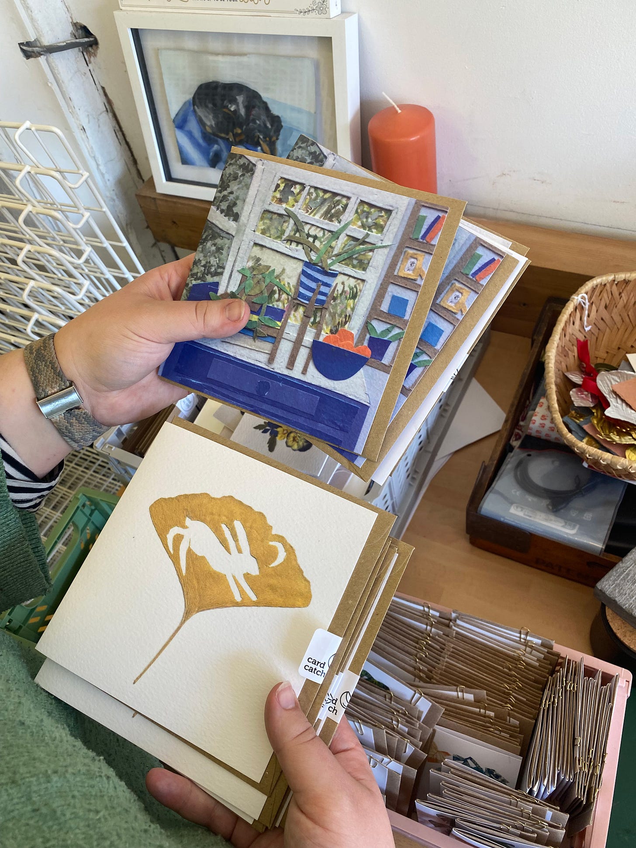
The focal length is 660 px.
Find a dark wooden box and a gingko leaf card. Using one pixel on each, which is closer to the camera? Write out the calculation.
Dark wooden box: at (489, 471), depth ≈ 56.7 cm
Gingko leaf card: at (216, 594), depth ≈ 40.7 cm
Compare the depths: 40.7 < 56.7
Closer: gingko leaf card
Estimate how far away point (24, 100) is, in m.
0.684
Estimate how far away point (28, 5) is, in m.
0.588
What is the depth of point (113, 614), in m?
0.417
